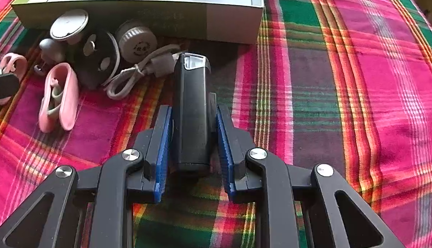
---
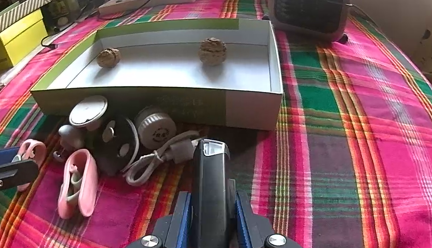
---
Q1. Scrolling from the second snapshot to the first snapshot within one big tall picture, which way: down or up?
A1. down

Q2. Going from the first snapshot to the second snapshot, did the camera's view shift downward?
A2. no

